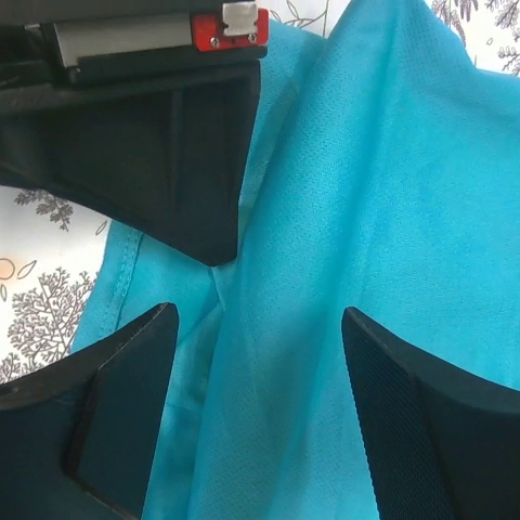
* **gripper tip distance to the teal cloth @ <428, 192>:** 0.086m.
